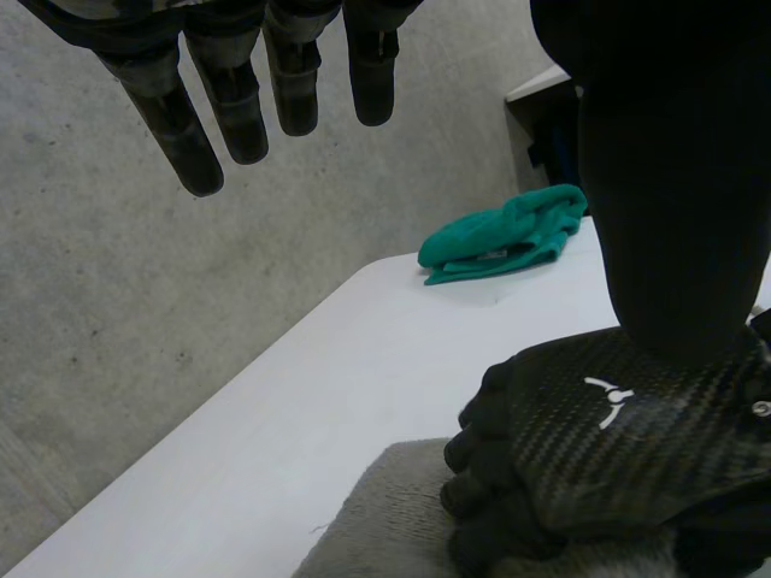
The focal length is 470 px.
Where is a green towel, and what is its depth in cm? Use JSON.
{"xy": [518, 235], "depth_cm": 61.2}
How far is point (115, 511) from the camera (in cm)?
52.0
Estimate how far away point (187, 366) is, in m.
0.68
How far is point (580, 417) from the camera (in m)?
0.18
